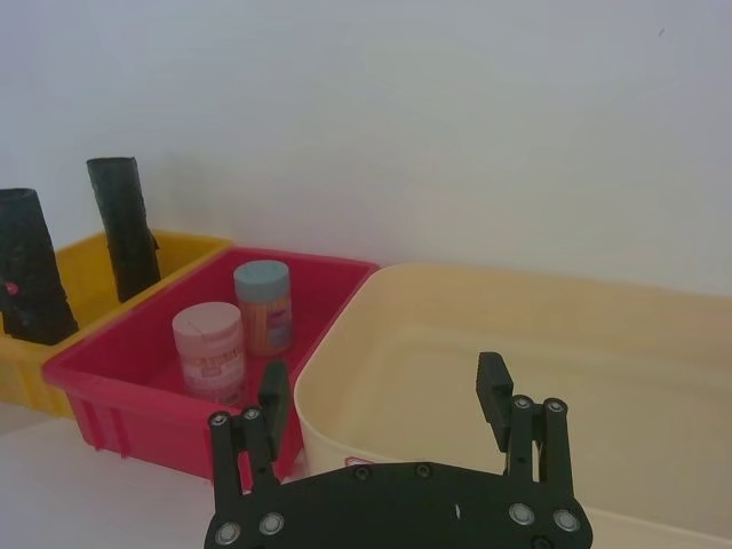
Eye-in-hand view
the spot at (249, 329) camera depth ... 40.7 cm.
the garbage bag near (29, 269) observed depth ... 33.1 cm.
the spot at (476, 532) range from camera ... 10.0 cm.
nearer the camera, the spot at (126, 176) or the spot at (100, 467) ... The spot at (100, 467).
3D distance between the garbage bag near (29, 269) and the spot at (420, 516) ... 35.4 cm.
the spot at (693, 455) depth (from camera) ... 30.7 cm.
